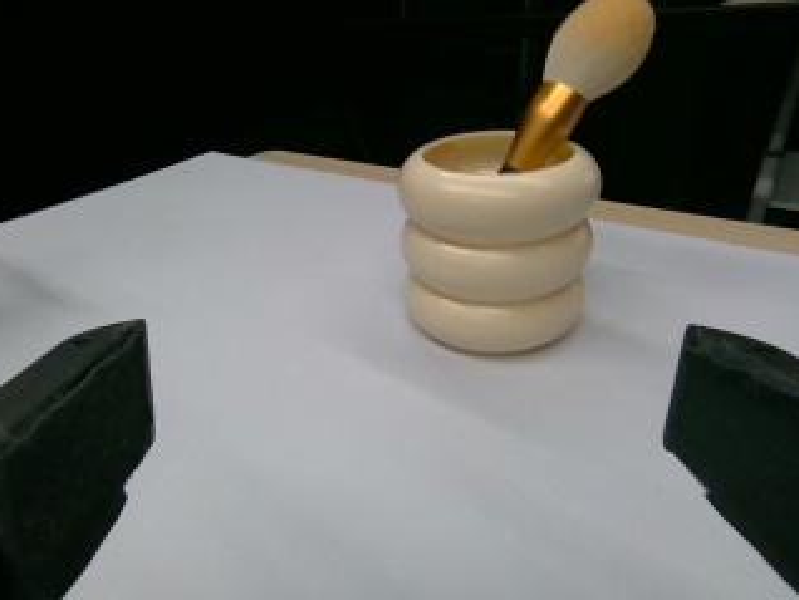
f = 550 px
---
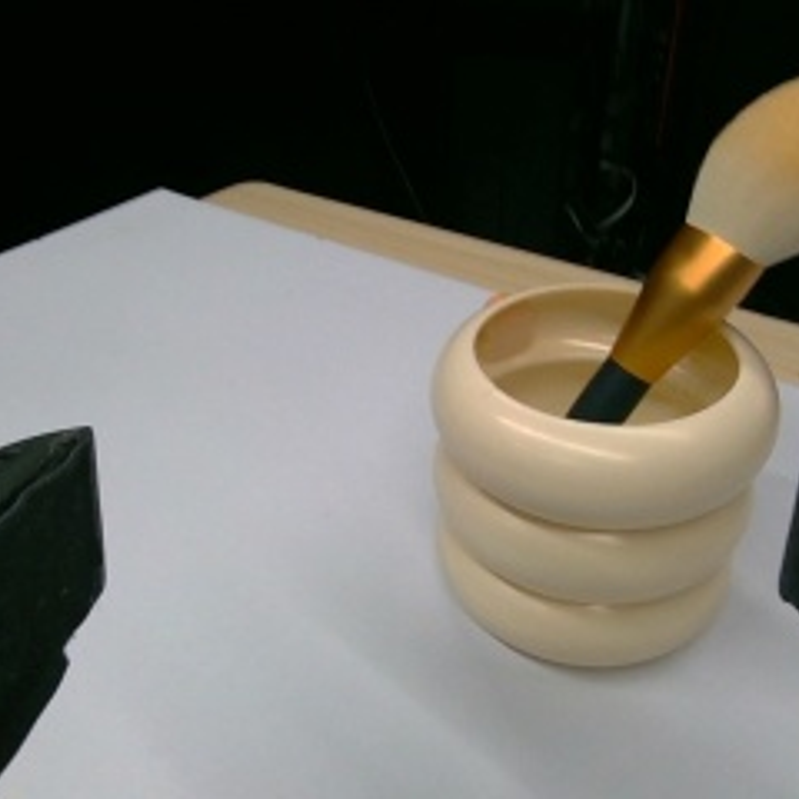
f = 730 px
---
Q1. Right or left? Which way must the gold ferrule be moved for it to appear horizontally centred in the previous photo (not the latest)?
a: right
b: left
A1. b

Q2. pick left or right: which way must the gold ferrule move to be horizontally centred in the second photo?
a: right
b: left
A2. b

